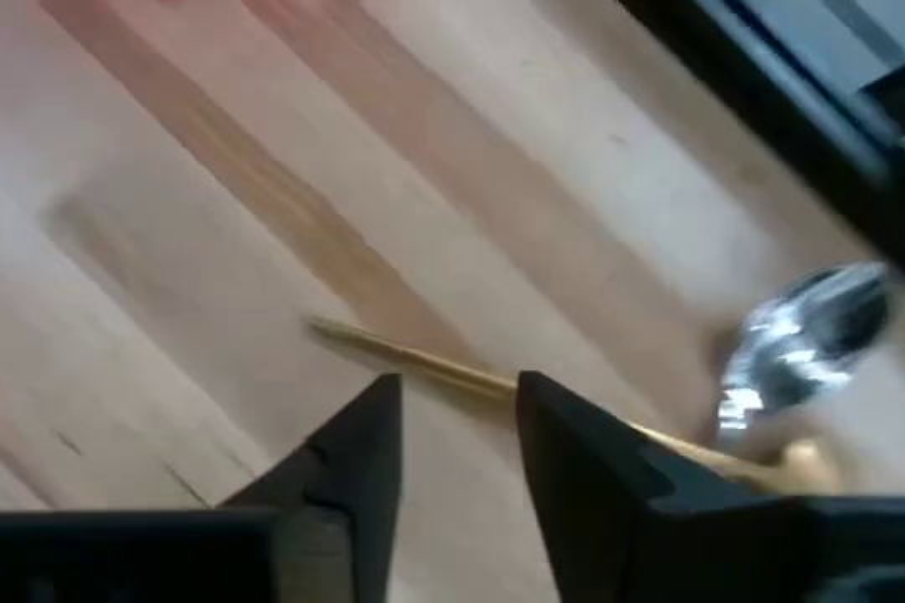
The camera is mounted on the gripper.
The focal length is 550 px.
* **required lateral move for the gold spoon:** Right
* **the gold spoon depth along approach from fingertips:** 48 millimetres
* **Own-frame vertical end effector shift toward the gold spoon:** Down
